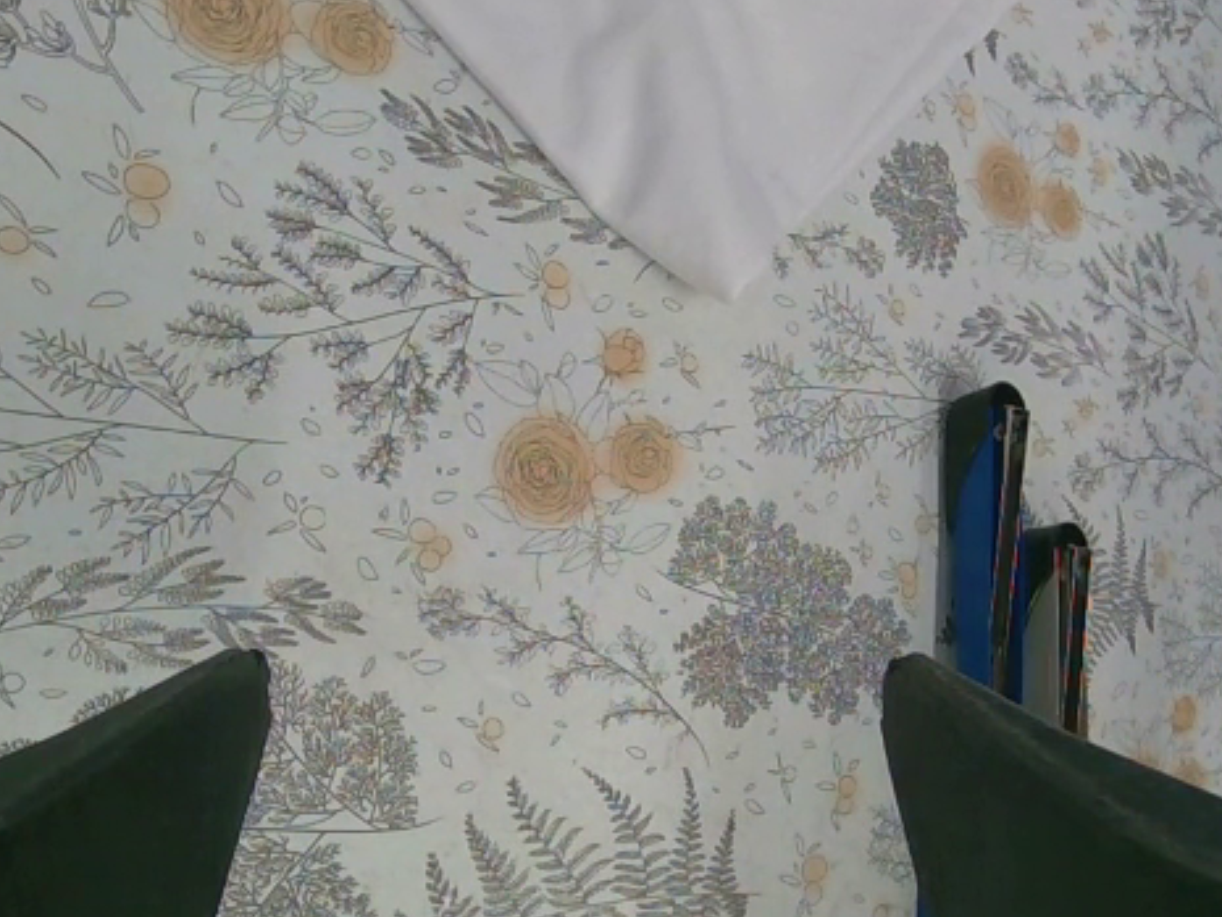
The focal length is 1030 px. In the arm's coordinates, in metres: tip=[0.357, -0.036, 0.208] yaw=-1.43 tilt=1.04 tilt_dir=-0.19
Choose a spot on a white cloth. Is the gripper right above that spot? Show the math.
White cloth: pixel (708, 53)
Where the gripper would land: (278, 644)
Gap right in the image ≈ 0.150 m
Gap up in the image ≈ 0.223 m
Image right, in the arm's axes = (cos(yaw), sin(yaw)) = (cos(-1.43), sin(-1.43)) = (0.140, -0.990)
Image up, in the arm's axes = (-sin(yaw), cos(yaw)) = (0.990, 0.140)
Move = gap right × image right + gap up × image up = 0.150 × (0.140, -0.990) + 0.223 × (0.990, 0.140) = (0.242, -0.117) m
Target = tip + move = (0.357, -0.036) + (0.242, -0.117) = (0.599, -0.153) m
Distance to move = √(0.242² + (-0.117)²) = 0.269 m
Lined up (within 0.02 m)? 0.269 ≥ 0.02, so no
